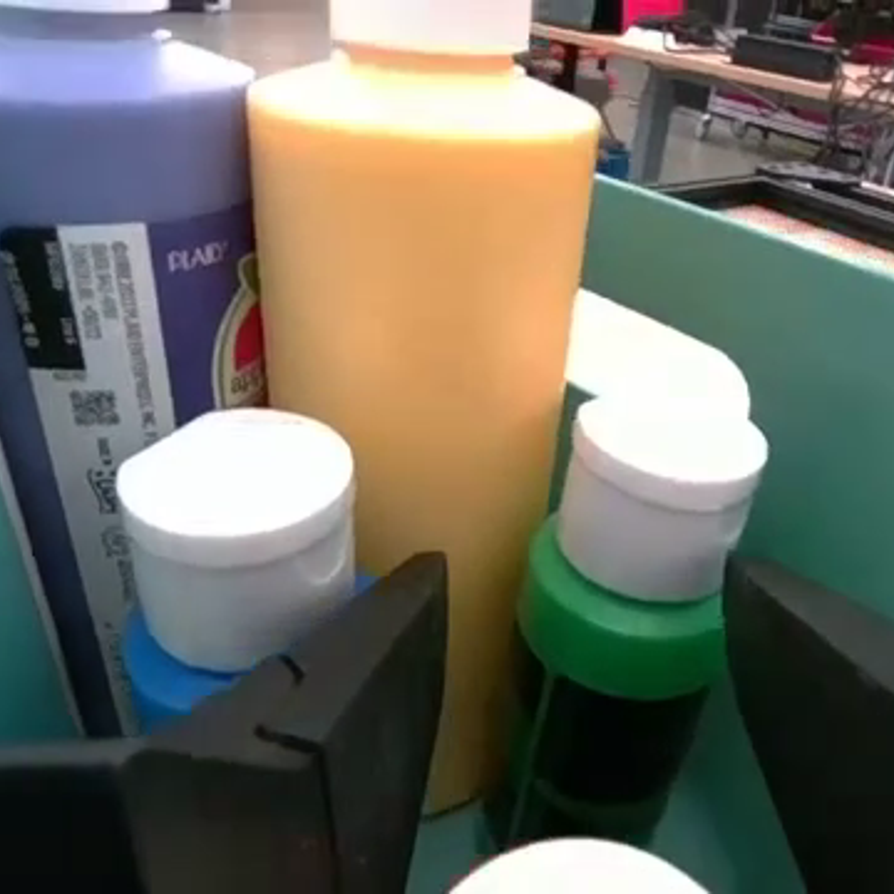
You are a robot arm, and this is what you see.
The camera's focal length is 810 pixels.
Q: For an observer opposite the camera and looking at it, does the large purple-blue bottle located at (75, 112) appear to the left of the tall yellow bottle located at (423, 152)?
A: No
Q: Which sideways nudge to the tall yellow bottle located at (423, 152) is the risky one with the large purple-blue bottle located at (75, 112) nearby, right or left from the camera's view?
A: Left
